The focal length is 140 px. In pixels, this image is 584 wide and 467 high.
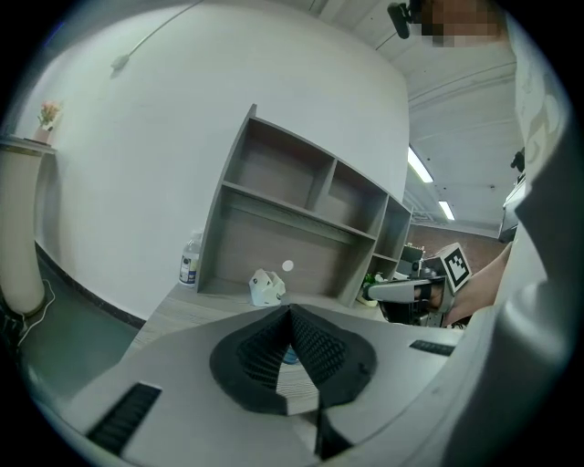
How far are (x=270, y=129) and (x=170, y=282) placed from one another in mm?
679

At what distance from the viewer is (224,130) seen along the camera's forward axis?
42.4 cm

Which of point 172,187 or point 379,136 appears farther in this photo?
point 379,136

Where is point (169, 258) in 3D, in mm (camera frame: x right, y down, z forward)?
(-481, 100, 423)

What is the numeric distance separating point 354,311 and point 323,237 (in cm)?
38.4

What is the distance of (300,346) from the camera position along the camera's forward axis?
0.260ft

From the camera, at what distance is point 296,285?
24.31 inches

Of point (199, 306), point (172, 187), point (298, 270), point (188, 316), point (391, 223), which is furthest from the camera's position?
point (391, 223)

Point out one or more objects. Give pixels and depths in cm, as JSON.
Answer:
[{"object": "plastic bottle", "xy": [191, 263], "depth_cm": 35.2}, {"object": "shelf", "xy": [300, 219], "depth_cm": 55.9}, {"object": "crumpled white bag", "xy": [265, 288], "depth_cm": 42.0}]

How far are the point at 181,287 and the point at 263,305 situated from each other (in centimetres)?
26.9

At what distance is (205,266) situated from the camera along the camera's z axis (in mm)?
400

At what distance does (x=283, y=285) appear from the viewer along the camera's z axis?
1.611ft

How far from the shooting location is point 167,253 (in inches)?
16.53

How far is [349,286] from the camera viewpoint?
61.7 centimetres

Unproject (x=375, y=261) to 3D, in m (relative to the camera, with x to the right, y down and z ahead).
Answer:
(0.511, 0.177, 0.772)

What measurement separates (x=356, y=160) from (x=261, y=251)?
640mm

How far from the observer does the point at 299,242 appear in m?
0.586

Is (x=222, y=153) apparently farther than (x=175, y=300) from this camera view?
Yes
